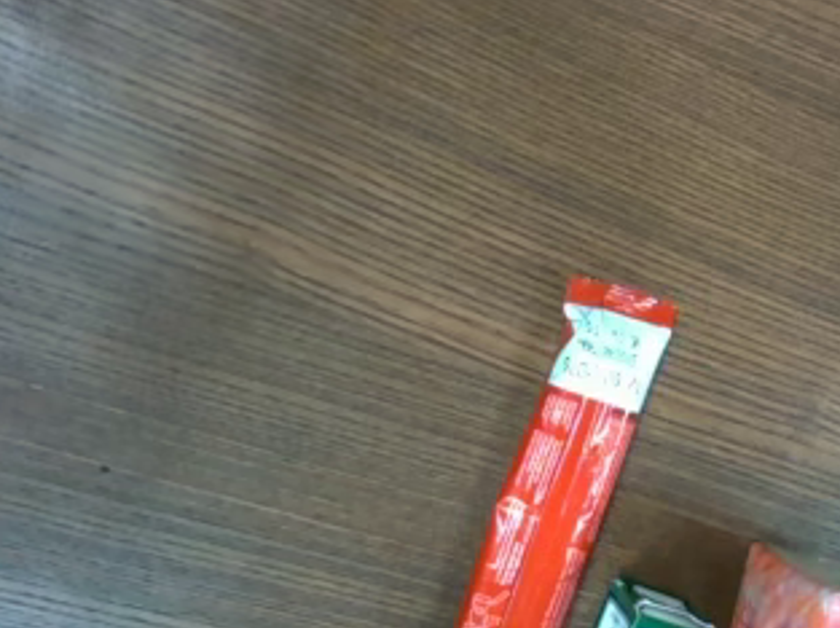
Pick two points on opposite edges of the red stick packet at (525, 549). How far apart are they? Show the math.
Actual size ~ 2.8 cm
Edges: (487, 536), (581, 569)
Apparent size = sqrt((581 - 487)**2 + (569 - 536)**2) = 100 px
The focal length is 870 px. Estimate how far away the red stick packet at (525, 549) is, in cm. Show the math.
Depth = focal length * actual size / apparent size = 870 * 2.8 / 100 = 24.4 cm
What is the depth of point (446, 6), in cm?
22.6
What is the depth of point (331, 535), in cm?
23.7
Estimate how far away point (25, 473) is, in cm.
22.1
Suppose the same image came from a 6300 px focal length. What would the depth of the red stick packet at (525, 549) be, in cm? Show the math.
Depth = focal length * actual size / apparent size = 6300 * 2.8 / 100 = 176.4 cm
